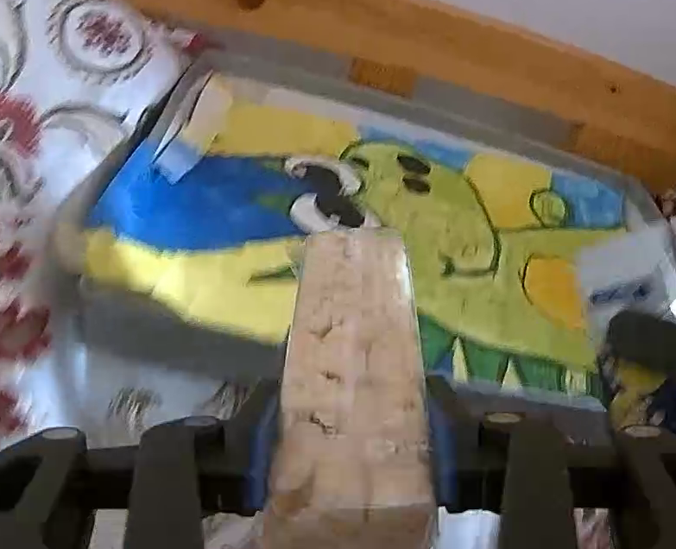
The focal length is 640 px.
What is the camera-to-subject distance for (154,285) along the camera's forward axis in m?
0.264

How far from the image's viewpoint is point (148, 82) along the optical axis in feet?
1.165

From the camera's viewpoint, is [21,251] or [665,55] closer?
[21,251]

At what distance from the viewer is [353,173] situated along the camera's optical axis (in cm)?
42.7

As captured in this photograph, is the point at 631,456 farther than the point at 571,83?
No

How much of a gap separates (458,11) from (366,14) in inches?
2.68

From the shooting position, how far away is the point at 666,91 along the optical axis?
46.4 cm

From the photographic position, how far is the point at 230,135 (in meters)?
0.417

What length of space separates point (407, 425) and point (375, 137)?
36.5cm

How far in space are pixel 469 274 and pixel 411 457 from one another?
0.914 feet

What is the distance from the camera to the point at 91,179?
0.978 feet

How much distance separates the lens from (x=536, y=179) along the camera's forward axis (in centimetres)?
47.8

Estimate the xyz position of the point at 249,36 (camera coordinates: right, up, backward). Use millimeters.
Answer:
(-64, 169, -432)

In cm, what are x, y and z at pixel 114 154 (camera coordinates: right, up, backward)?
(-11.7, 6.2, -31.5)

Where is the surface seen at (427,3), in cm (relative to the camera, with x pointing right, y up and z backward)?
(6.5, 19.6, -43.0)

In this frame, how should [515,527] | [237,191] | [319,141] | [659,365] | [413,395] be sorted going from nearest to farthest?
[515,527] → [413,395] → [659,365] → [237,191] → [319,141]

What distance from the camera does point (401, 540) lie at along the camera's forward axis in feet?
0.345

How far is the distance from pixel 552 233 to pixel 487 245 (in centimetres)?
6.6

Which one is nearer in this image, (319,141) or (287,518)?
(287,518)

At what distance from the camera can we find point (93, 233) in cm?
26.7

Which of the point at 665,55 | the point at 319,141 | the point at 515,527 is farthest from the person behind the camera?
the point at 665,55

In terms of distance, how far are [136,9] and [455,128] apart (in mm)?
252

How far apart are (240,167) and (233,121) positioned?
0.050 metres
